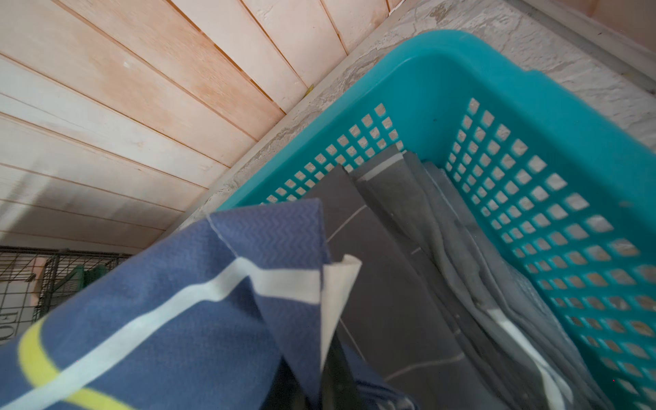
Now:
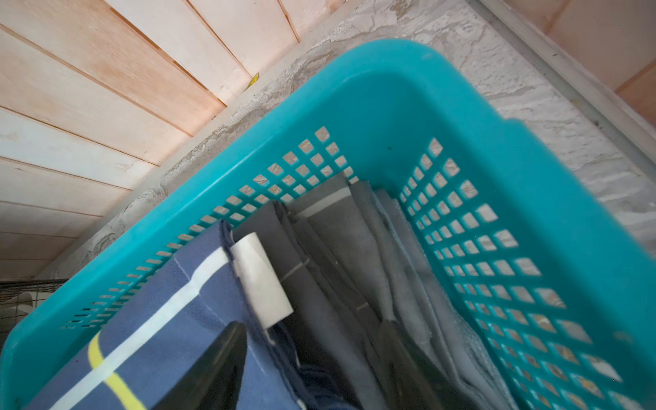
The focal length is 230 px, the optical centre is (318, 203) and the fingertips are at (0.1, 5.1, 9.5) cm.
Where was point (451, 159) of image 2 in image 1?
[487, 110]
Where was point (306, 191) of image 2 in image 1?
[364, 161]
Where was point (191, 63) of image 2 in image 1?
[263, 80]
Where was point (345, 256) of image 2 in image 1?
[399, 211]
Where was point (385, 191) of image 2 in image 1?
[433, 163]
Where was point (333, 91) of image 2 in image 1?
[389, 74]
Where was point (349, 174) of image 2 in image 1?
[400, 147]
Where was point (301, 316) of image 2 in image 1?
[362, 251]
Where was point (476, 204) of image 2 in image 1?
[510, 143]
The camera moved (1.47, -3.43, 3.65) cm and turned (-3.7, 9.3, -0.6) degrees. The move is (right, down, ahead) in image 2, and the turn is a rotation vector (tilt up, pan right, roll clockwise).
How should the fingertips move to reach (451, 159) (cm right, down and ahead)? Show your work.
Match in image 1: (487, 110)
Lens distortion: small, but non-square pixels can throw off triangulation
Depth ≈ 9.2 cm
Right of the camera ≈ 5.4 cm
Down from the camera ≈ -1.6 cm
From the fingertips = (right, down, depth) − fingertips = (5.4, -1.6, 9.2) − (0.1, 5.1, 9.5) = (5.3, -6.7, -0.3) cm
Between the fingers? no
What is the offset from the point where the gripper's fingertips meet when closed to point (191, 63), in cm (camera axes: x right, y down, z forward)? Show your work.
Match in image 1: (263, 80)
Lens distortion: small
Corrected for the turn = (263, 80) rotated by (3.7, -9.3, 0.6) degrees = (220, 52)
Shift in x = 220 − 191 = 29 px
Pixels from centre = 220 − 318 = -98 px
Depth = (focal length × move right − pixels from centre × move ahead) / shift = (230 × 1.47 − (-98) × 3.65) / 29 = (338.1 − (-357.7)) / 29 = 695.8 / 29 = 24.0 cm
Right of the camera ≈ -13.3 cm
Down from the camera ≈ -13.6 cm
From the fingertips = (right, down, depth) − fingertips = (-13.3, -13.6, 24.0) − (0.1, 5.1, 9.5) = (-13.4, -18.7, 14.5) cm
Between the fingers? no
